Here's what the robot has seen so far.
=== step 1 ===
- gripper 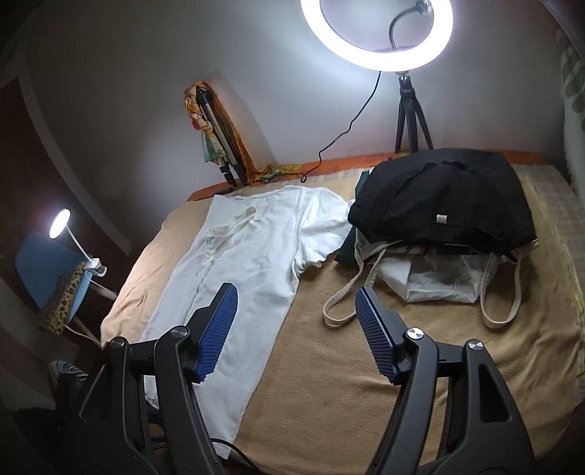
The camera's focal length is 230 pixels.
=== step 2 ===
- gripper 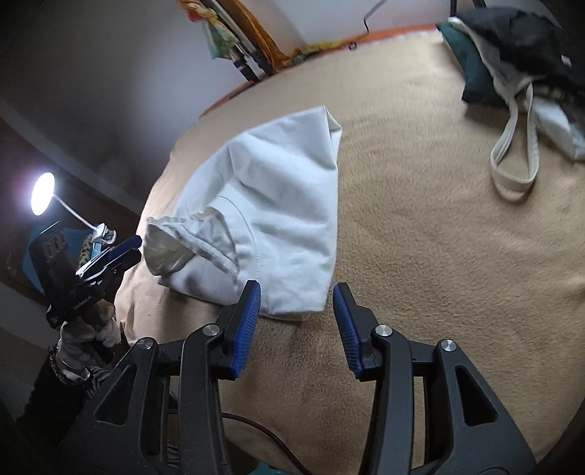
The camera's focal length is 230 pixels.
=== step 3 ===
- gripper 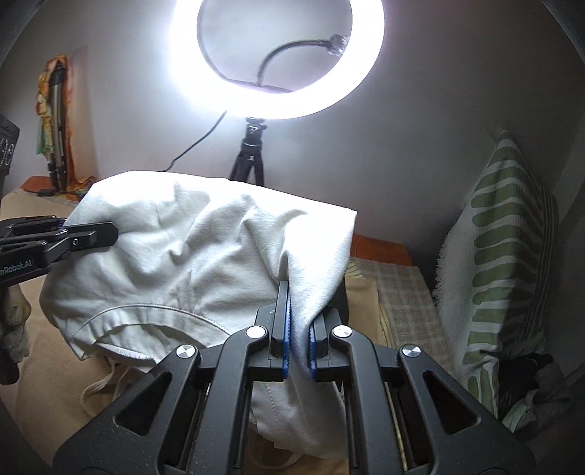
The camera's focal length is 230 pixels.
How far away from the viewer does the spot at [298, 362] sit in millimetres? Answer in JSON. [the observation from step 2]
{"answer_mm": 143}
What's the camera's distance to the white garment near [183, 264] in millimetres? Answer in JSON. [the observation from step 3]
{"answer_mm": 165}
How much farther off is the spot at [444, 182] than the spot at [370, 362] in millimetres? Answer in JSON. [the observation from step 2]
{"answer_mm": 65}
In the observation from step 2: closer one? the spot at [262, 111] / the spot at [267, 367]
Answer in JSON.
{"answer": "spot at [267, 367]"}
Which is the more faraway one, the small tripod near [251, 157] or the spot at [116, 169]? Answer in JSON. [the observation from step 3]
{"answer": "spot at [116, 169]"}
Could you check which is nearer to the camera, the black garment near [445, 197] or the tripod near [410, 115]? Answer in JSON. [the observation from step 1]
{"answer": "black garment"}
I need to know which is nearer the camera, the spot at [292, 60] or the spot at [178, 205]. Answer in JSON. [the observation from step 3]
{"answer": "spot at [178, 205]"}
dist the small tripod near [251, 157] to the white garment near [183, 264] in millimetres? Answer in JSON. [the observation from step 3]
{"answer_mm": 208}
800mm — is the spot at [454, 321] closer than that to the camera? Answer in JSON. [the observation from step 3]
{"answer": true}
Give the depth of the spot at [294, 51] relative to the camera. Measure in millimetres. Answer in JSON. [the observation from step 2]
{"answer_mm": 377}
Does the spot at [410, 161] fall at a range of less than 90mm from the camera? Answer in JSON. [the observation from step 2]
{"answer": false}
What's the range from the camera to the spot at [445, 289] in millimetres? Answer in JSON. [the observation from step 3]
{"answer_mm": 408}
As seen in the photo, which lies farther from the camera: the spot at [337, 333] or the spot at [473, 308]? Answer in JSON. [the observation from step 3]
{"answer": "spot at [473, 308]"}
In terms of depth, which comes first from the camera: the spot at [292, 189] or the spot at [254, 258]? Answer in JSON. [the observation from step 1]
{"answer": "spot at [254, 258]"}
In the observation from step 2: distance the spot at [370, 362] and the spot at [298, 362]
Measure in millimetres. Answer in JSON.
{"answer_mm": 97}
